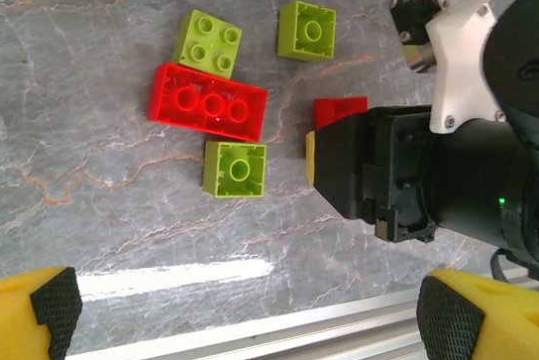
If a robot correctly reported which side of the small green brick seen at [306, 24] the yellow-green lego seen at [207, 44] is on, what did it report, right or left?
Left.
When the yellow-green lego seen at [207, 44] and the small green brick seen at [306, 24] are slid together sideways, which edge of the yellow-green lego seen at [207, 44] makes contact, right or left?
Right.
